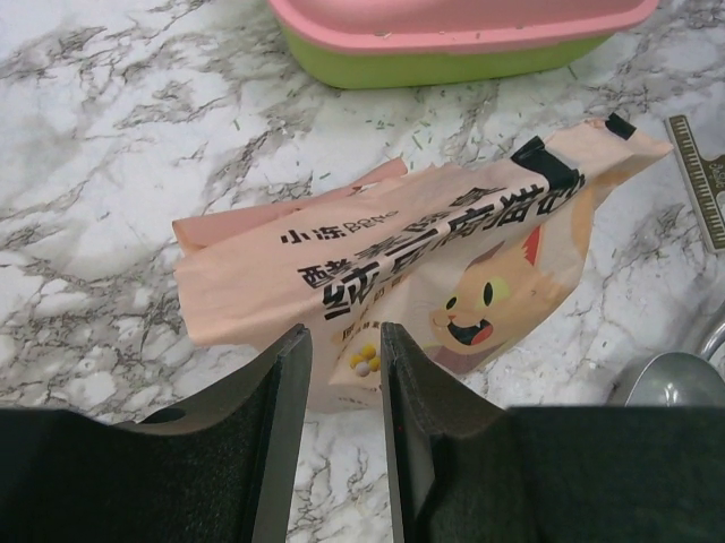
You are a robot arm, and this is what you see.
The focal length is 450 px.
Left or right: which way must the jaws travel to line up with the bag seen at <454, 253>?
right
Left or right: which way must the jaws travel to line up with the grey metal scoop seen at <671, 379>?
right
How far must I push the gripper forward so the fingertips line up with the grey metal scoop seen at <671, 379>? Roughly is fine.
about 8 centimetres
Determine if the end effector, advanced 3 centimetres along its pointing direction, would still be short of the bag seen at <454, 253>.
yes
